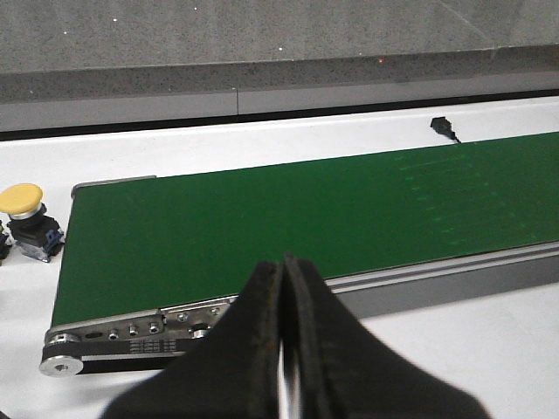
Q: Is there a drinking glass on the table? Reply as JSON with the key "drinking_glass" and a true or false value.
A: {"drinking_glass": false}
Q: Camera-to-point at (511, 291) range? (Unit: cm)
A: 42.8 centimetres
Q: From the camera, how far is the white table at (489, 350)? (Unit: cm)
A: 38.0 centimetres
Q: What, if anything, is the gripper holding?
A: The gripper doesn't appear to be holding anything.
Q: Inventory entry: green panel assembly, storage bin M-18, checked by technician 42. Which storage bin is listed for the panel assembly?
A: Bin M-18
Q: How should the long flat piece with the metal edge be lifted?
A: Support both ends, keep it level
